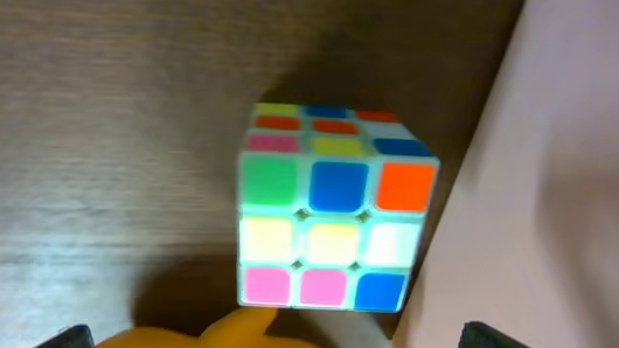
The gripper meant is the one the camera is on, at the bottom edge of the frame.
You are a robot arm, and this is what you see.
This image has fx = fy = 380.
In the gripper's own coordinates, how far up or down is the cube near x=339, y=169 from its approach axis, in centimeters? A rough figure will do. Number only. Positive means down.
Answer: -4
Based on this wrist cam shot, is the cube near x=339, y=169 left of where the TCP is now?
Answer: Nope.
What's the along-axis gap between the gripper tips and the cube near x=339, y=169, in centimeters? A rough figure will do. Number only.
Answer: 3
